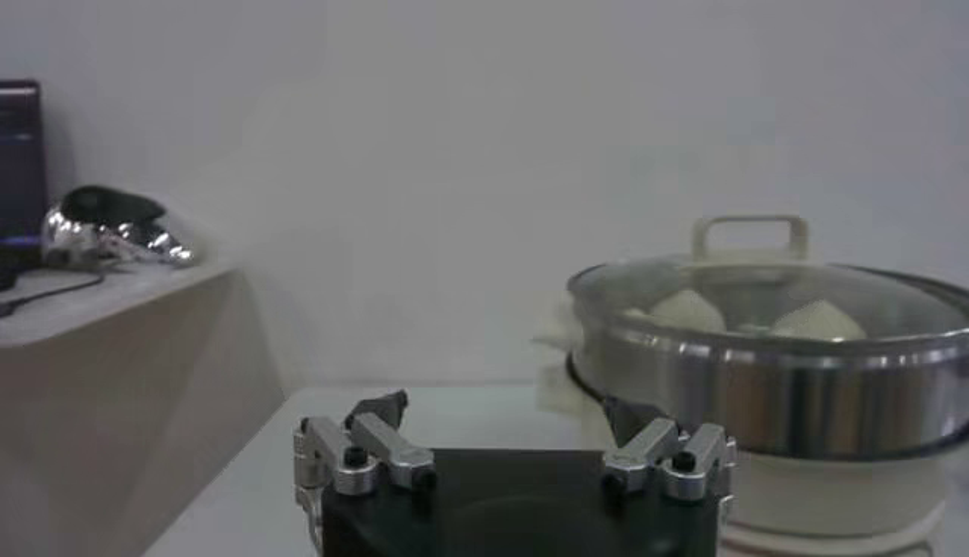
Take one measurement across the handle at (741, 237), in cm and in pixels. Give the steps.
Actual size ≈ 16.4 cm
Opposite edges: (692, 238), (807, 237)
Size in pixels = sqrt((807 - 692)^2 + (238 - 237)^2) = 115 px
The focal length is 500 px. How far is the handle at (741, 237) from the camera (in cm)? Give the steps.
Distance from the camera = focal length * actual size / size in pixels = 500 * 16.4 / 115 = 71.3 cm
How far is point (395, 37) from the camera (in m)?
0.685
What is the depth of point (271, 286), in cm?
75.3
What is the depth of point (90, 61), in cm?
70.3
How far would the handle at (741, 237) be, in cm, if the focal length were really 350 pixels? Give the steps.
Distance from the camera = focal length * actual size / size in pixels = 350 * 16.4 / 115 = 49.9 cm
